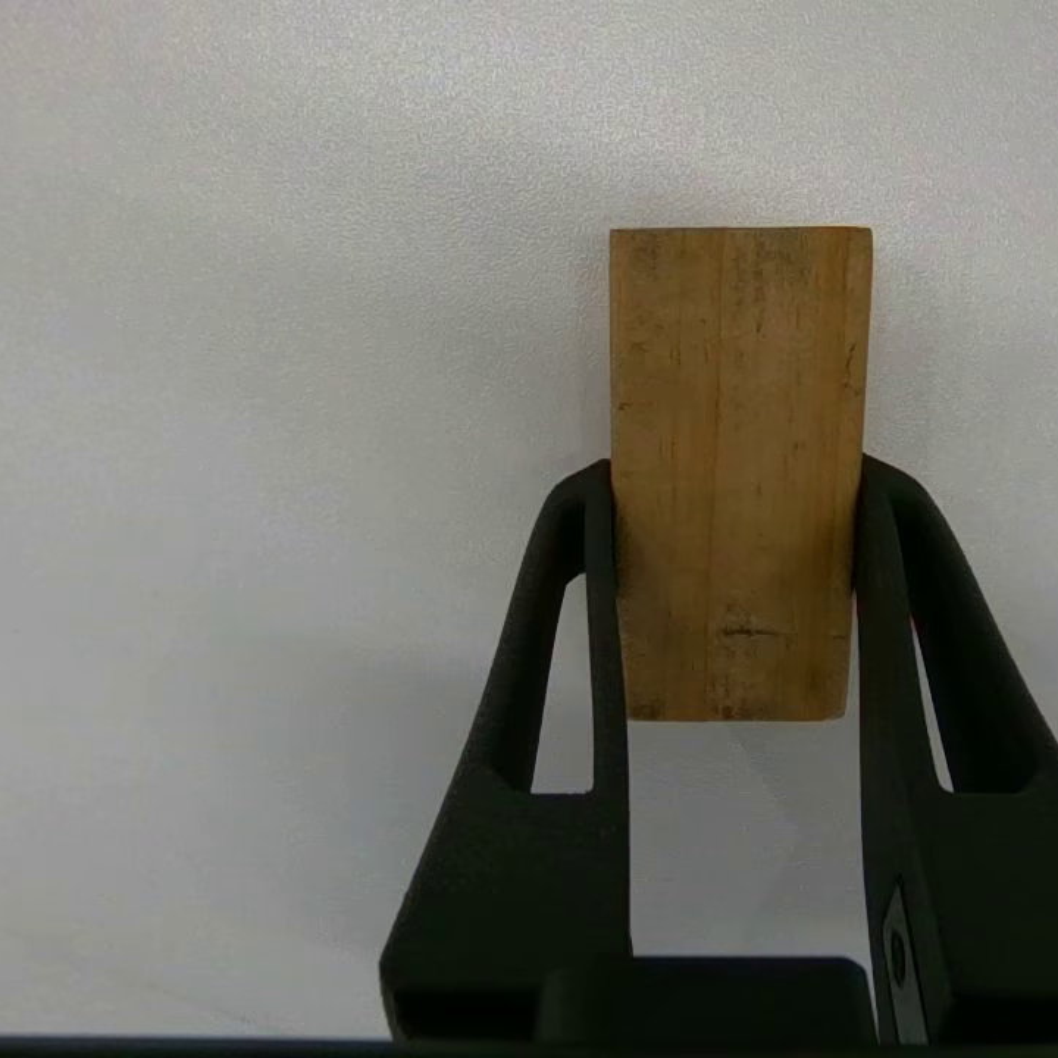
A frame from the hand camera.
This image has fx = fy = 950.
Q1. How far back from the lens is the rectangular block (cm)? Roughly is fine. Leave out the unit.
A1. 12

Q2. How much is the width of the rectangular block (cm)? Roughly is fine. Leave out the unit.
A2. 3

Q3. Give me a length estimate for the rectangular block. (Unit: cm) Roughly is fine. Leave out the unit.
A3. 6

